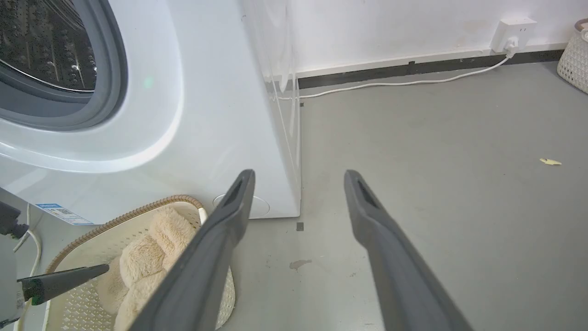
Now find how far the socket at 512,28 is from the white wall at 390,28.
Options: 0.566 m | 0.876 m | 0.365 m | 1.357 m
0.365 m
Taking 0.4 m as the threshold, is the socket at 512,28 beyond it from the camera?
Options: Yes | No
Yes
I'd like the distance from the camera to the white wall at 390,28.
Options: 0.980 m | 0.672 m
0.672 m
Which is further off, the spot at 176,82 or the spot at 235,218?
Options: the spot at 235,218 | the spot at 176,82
the spot at 176,82
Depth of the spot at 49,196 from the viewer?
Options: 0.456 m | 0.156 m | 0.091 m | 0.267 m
0.456 m
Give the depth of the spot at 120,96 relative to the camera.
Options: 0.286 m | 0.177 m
0.286 m
